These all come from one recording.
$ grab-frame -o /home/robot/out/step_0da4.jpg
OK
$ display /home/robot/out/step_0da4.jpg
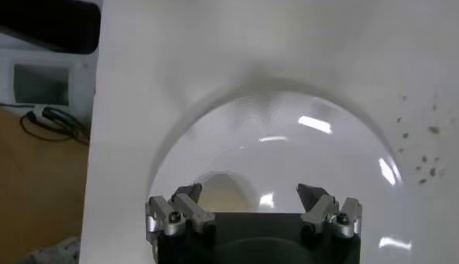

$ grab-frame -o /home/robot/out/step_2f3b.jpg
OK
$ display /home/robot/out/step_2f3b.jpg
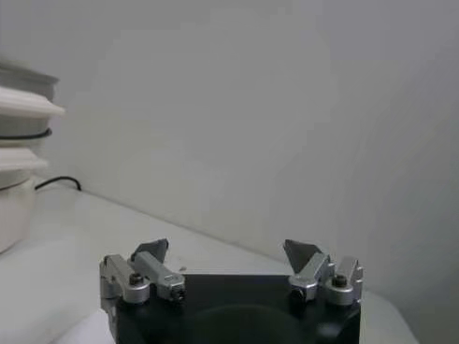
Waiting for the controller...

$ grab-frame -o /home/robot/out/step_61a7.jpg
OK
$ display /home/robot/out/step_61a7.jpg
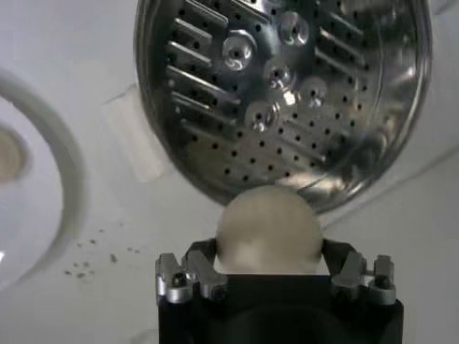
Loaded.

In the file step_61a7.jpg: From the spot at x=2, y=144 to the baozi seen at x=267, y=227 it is 0.410 m.
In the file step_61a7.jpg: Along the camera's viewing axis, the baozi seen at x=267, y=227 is 0.220 m out.
